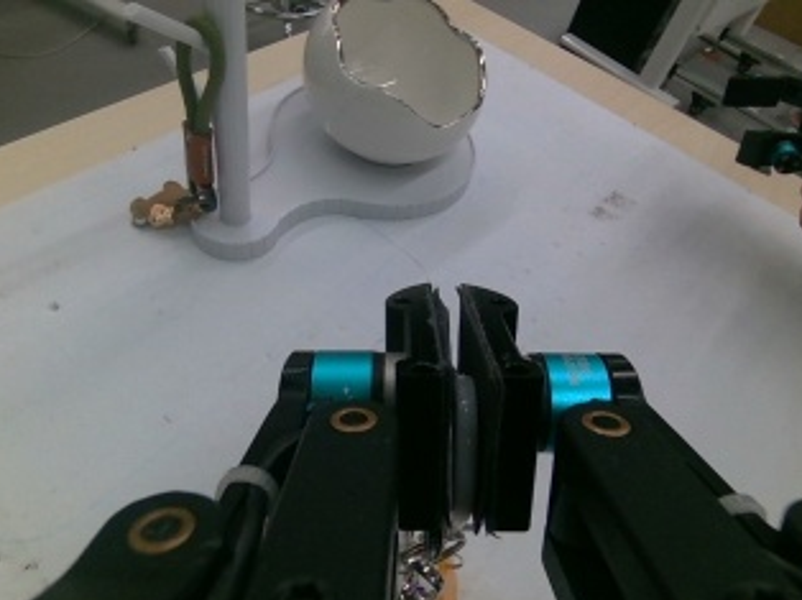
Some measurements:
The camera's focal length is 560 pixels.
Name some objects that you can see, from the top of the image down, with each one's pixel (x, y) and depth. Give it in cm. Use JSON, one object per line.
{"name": "white eggshell-shaped bowl", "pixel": [392, 82], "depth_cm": 44.9}
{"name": "white display stand", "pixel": [300, 174], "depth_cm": 40.5}
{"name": "brown bear keychain", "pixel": [172, 205], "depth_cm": 36.6}

